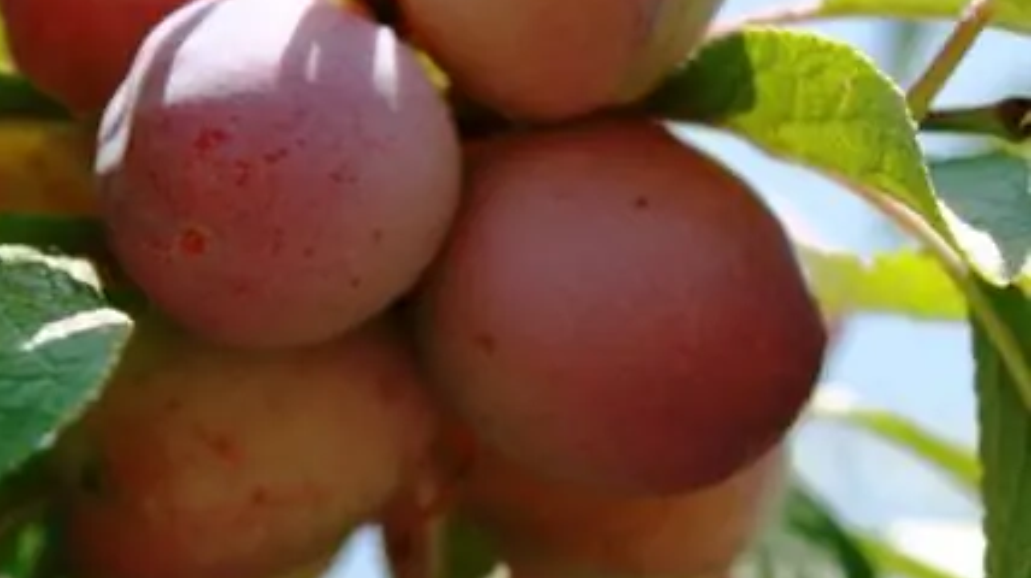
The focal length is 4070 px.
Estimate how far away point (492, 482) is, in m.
0.51
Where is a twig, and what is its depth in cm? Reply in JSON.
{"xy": [950, 54], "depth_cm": 46.3}
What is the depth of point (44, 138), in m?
0.50
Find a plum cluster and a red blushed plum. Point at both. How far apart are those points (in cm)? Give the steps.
Plum cluster: at (434, 275), depth: about 47.8 cm
Red blushed plum: at (617, 311), depth: about 46.3 cm
Offset in the image plane: about 2.1 cm
Depth offset = 47.8 - 46.3 = 1.5 cm
Distance = sqrt(offset in the image plane^2 + depth offset^2) = sqrt(2.1^2 + 1.5^2) = 2.6 cm
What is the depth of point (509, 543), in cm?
52.6
